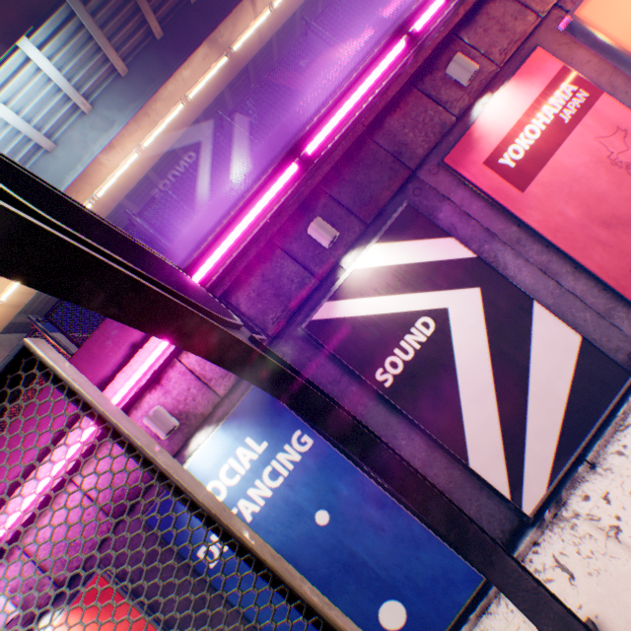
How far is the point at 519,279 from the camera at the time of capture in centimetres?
507

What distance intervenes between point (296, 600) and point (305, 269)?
4470 millimetres

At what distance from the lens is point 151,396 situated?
16.2 ft

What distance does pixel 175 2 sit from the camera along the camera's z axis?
10805mm

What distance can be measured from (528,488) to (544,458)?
1.61 feet

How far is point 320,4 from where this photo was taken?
53.0ft

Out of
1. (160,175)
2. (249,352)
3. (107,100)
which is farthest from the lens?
(160,175)

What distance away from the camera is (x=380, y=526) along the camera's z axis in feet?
15.1

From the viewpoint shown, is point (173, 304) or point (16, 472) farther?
point (16, 472)

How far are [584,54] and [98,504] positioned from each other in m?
8.62

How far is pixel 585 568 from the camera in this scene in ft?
12.5

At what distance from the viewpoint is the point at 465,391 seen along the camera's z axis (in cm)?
477

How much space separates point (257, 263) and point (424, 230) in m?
2.73

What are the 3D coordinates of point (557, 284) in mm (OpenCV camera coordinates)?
(3893, -499, 5074)

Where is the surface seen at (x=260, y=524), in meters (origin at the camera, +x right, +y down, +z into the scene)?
(-0.80, 3.06, 4.63)

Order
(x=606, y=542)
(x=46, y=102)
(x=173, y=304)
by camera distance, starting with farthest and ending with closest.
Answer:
(x=46, y=102), (x=606, y=542), (x=173, y=304)

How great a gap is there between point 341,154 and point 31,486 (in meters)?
6.95

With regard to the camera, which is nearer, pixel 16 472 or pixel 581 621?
pixel 581 621

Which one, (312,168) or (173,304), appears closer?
(173,304)

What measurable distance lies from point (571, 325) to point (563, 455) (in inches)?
77.2

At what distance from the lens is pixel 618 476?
4.21 meters

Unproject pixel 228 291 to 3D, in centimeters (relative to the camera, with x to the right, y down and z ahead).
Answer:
(-141, -39, 509)

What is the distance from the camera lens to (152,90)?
10648 mm
